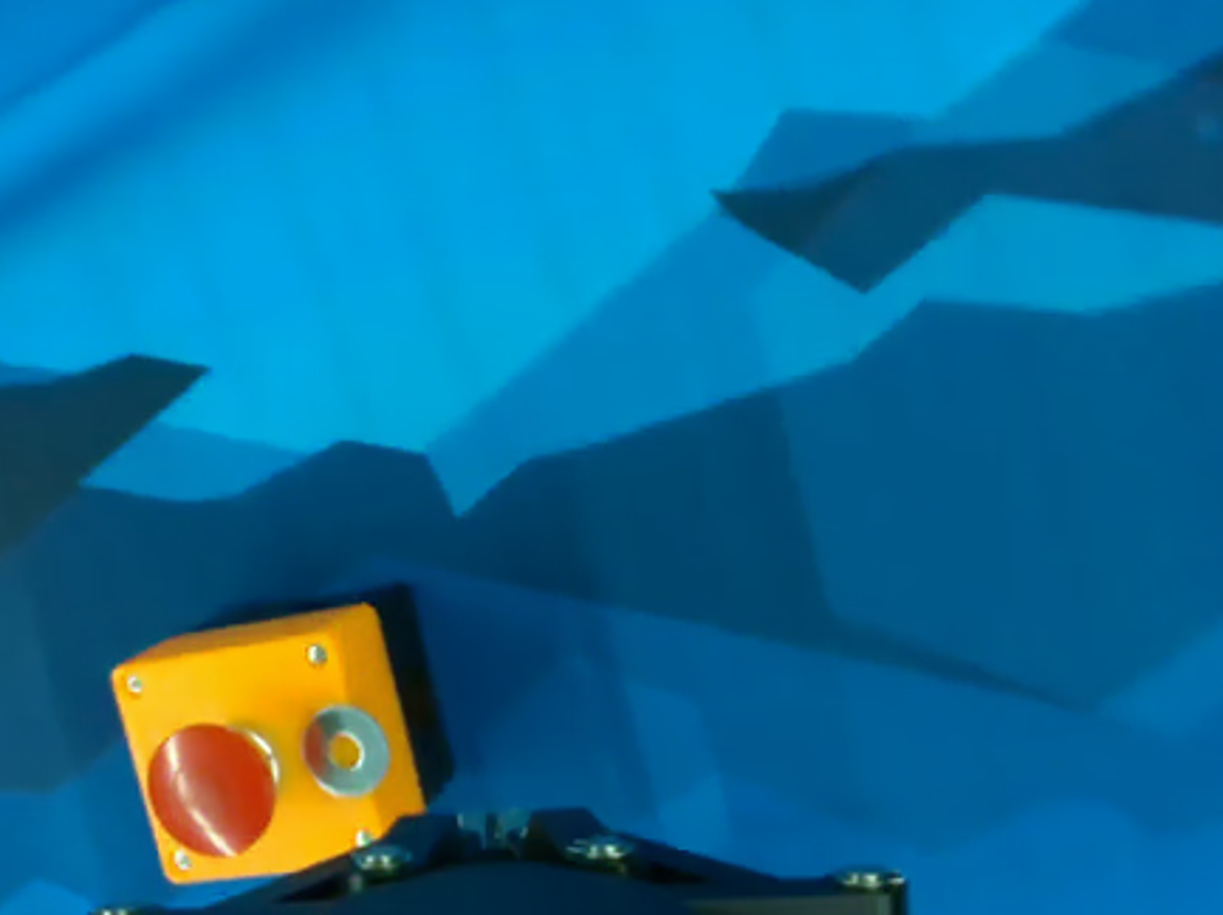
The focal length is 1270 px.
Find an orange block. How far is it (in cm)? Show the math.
Pixel: (261, 707)
Edges: (140, 779), (402, 710)
Apparent size = √((402 - 140)² + (779 - 710)²) = 271 px
Real size ≈ 8.1 cm
Distance from the camera = focal length · real size / apparent size = 1270 · 8.1 / 271 = 38.0 cm
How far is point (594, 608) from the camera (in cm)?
41.7
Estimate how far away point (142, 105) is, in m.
0.418
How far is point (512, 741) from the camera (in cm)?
43.5
